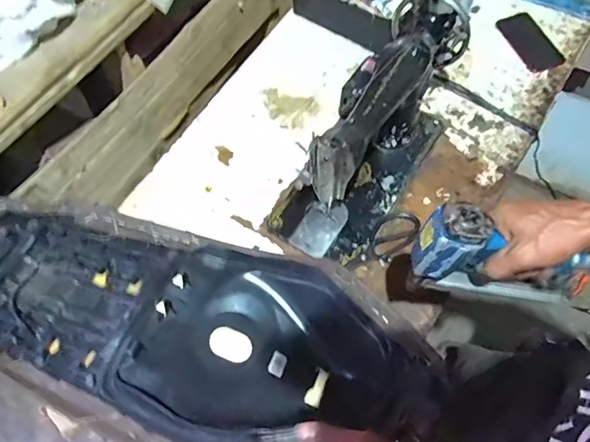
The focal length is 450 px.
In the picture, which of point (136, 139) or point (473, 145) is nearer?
point (473, 145)

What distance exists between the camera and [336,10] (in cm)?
95.0

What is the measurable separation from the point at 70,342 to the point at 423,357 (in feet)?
1.61

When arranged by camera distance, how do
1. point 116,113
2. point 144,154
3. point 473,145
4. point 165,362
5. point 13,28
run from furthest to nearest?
point 144,154 → point 116,113 → point 473,145 → point 13,28 → point 165,362

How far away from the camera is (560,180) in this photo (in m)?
1.58

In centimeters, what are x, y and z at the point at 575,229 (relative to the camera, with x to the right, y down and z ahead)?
(25.8, 0.9, 42.0)

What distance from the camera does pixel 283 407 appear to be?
58.1 centimetres

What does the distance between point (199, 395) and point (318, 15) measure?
2.607ft

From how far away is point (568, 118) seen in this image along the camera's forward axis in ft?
4.59

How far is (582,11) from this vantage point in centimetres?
98.6

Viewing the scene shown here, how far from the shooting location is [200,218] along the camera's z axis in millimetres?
798

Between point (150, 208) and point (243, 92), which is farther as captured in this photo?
point (243, 92)

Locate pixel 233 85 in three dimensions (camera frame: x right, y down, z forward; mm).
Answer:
(-127, -275, 944)

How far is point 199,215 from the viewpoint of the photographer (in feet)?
2.62

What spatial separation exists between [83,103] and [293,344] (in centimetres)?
69.0

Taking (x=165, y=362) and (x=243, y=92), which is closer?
(x=165, y=362)

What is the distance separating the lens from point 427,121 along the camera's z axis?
34.69 inches

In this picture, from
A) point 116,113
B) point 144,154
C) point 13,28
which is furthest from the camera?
point 144,154

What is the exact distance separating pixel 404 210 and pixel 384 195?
4.6 centimetres

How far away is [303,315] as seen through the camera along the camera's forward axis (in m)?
0.63

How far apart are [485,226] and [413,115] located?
433 millimetres

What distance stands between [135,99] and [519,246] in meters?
0.83

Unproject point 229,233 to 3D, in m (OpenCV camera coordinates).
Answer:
(-0.116, 0.024, 0.783)
